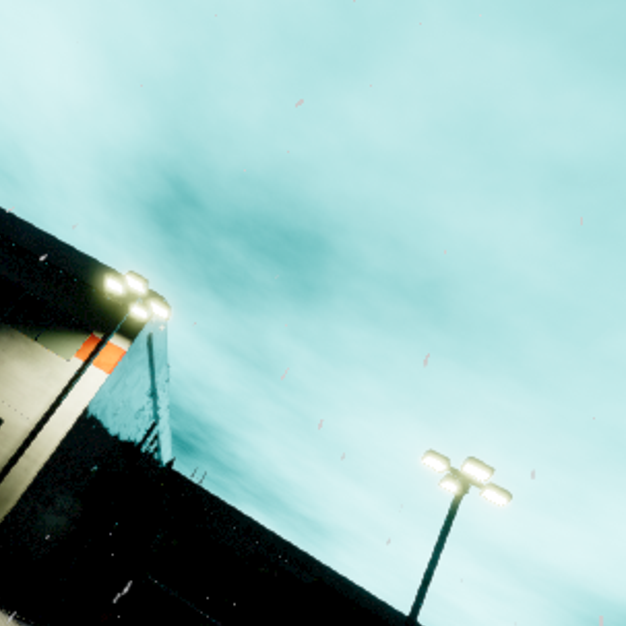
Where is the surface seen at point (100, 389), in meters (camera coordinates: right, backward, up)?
(-7.14, -21.30, -2.56)

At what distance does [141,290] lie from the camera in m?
20.5

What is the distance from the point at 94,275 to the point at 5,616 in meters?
11.4

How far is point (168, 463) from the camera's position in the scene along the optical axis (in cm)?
4008

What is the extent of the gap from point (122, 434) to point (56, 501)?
473 centimetres

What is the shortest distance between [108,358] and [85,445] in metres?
4.06

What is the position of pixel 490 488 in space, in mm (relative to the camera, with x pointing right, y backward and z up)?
(4683, -20050, -4814)

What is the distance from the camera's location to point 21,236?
23152mm

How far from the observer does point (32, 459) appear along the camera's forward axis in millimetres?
19654

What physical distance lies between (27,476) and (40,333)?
16.4 ft

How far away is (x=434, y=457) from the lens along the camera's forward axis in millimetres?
20149

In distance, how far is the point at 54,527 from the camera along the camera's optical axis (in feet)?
82.0

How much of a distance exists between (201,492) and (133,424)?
575 inches

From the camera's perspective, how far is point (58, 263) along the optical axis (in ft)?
75.2

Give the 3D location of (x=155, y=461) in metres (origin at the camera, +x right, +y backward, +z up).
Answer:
(-9.22, -37.69, -8.52)

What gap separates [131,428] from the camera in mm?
28628

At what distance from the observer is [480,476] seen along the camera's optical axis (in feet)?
64.6
